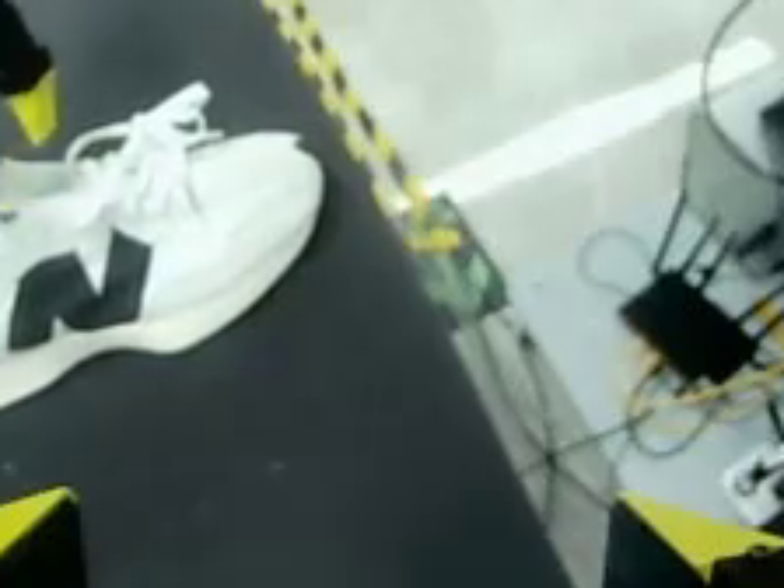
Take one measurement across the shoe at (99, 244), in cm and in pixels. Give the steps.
Physical size ~ 12.3 cm
Edge pixels: (58, 169), (160, 353)
Apparent size = sqrt((160 - 58)**2 + (353 - 169)**2) = 210 px
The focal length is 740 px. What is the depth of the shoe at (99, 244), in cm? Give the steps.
Distance from the camera = focal length * physical size / apparent size = 740 * 12.3 / 210 = 43.3 cm
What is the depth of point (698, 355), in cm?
98.6
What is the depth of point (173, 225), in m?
0.414
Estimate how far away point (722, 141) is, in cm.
95.5
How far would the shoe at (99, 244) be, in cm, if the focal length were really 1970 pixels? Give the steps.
Distance from the camera = focal length * physical size / apparent size = 1970 * 12.3 / 210 = 115.4 cm
